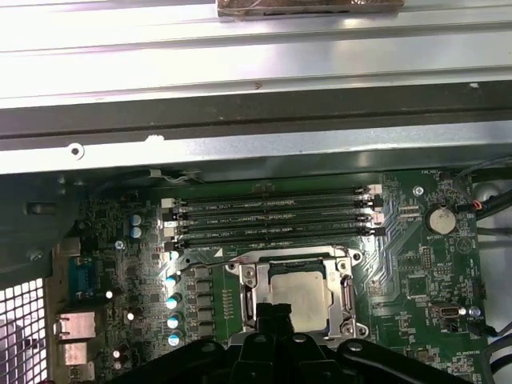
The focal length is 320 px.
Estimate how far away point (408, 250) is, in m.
0.24
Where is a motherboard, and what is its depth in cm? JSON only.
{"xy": [370, 254], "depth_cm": 23.9}
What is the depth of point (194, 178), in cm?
23.4
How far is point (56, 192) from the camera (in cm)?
16.9
